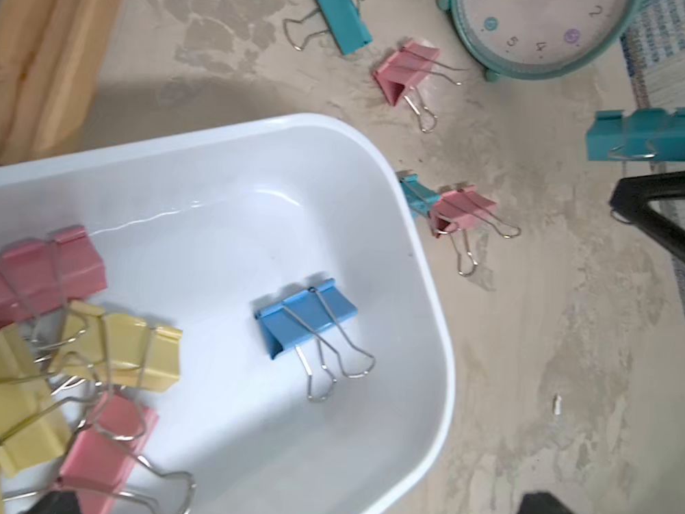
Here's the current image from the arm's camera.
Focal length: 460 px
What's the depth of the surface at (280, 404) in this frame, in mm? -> 241 mm.
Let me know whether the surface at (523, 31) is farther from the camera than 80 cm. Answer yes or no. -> No.
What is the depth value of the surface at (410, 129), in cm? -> 33.0 cm.
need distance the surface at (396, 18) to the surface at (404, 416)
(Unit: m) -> 0.260 m.
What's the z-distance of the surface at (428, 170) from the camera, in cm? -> 33.5 cm.
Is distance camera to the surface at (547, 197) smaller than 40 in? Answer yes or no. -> Yes.
